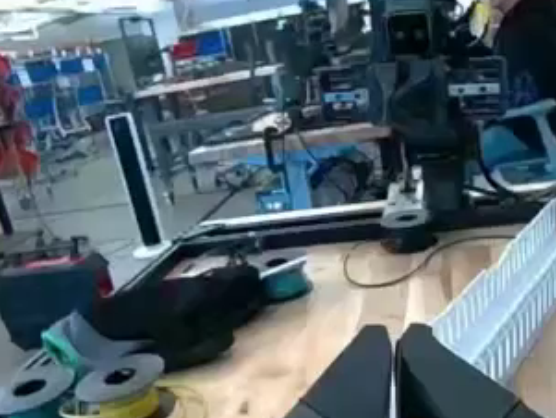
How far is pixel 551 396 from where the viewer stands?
14.02 inches

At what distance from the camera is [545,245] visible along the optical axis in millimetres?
548

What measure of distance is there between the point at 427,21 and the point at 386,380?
20.98 inches

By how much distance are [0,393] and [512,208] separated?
0.55 meters

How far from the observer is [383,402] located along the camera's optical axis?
0.07 m

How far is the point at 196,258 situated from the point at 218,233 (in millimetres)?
54

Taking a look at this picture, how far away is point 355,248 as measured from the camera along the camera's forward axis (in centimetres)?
69.6

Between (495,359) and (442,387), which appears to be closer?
(442,387)

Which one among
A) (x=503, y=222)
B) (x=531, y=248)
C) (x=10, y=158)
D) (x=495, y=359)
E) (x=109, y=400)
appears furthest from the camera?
(x=10, y=158)

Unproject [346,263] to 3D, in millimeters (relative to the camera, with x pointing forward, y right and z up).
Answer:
(655, 77, -61)

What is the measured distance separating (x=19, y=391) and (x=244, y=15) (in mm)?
3670

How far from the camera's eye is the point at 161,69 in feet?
13.17

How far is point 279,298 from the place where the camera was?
0.61 meters

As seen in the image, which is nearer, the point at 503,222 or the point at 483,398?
the point at 483,398

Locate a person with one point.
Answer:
[531,24]

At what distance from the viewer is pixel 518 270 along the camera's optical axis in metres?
0.48

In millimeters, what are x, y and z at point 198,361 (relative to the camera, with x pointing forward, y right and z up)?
(519, -67, -132)

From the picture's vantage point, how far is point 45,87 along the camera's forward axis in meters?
4.06
